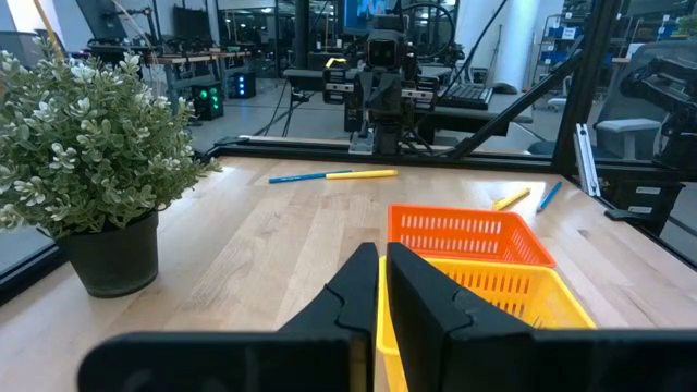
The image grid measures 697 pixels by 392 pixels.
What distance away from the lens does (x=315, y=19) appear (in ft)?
4.009

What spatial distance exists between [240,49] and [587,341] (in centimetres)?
534.8

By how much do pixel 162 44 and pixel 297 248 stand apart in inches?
178.13

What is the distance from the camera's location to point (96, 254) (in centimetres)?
30.5

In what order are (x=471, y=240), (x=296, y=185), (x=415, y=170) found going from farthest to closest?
(x=415, y=170), (x=296, y=185), (x=471, y=240)

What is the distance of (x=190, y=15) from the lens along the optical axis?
172.84 inches

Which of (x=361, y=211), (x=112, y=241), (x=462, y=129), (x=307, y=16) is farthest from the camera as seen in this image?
(x=307, y=16)

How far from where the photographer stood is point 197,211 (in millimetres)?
517

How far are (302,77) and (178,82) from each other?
3.865 m

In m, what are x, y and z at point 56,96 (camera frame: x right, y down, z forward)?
(-0.219, -0.076, 0.258)

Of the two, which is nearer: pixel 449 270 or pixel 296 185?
pixel 449 270

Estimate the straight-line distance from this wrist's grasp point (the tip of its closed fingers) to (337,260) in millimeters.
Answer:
310

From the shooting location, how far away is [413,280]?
79 mm

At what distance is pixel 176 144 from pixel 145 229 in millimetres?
86

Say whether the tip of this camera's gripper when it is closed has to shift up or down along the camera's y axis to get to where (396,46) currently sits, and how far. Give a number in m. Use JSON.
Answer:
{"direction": "up", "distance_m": 0.255}

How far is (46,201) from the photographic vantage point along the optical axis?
0.790 ft

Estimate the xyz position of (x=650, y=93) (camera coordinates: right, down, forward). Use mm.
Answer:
(643, -228, 749)

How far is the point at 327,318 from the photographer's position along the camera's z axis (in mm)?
61

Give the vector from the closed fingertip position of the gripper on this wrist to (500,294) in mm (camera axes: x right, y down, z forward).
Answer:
(125, 67, 208)

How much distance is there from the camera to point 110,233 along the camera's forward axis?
296mm

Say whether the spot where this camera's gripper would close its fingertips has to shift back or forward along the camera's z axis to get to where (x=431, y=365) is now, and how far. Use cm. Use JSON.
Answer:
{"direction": "back", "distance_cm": 4.3}

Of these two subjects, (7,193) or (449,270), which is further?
(449,270)

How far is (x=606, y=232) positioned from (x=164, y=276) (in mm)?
580

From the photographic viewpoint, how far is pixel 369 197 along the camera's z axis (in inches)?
23.18

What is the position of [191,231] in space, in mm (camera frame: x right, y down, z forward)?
(-213, 43, 466)

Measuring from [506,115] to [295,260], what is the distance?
0.524 meters
